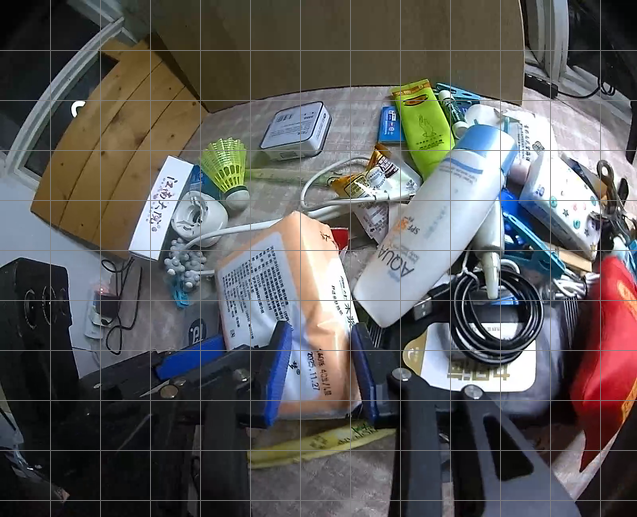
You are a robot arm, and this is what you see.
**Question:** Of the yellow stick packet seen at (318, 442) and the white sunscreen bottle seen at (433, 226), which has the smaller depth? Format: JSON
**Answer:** {"estimate": "white sunscreen bottle"}

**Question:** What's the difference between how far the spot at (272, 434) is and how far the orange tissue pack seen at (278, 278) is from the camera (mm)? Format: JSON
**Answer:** {"estimate_mm": 37}

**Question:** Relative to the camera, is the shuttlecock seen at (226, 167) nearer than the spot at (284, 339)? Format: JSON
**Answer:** {"estimate": false}

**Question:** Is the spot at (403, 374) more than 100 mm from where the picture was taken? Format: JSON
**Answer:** {"estimate": false}

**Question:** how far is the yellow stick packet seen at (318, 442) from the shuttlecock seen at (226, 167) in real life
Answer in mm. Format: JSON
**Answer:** {"estimate_mm": 270}

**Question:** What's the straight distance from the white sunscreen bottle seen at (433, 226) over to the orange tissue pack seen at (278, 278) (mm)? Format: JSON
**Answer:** {"estimate_mm": 89}

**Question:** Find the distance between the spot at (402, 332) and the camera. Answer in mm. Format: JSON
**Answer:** {"estimate_mm": 136}

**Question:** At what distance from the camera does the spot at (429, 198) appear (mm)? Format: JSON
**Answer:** {"estimate_mm": 126}

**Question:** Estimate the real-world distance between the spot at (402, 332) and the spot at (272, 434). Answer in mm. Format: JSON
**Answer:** {"estimate_mm": 138}

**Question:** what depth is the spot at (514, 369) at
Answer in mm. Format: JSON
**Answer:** {"estimate_mm": 90}

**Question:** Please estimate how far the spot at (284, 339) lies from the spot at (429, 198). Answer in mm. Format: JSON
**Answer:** {"estimate_mm": 108}

